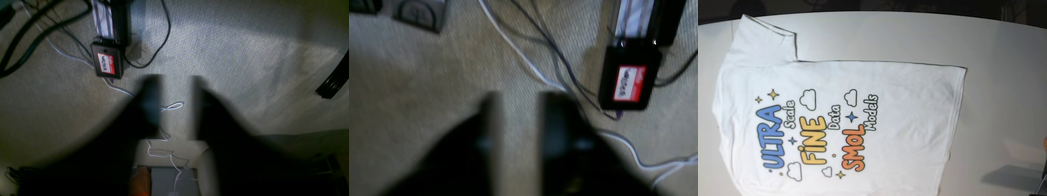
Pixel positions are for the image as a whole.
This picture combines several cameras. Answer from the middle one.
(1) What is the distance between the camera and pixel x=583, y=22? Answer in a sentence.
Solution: Pixel x=583, y=22 appears at a camera distance of 406 mm.
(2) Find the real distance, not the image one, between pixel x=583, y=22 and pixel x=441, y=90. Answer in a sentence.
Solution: In the real scene, pixel x=583, y=22 and pixel x=441, y=90 are separated by 235 mm, point to point.
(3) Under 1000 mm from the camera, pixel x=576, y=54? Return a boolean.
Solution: true
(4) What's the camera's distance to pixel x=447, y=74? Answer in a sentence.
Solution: From the viewpoint of this photo, pixel x=447, y=74 is 445 mm away.
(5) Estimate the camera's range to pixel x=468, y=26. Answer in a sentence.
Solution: Pixel x=468, y=26 has a depth from the camera of 413 mm.
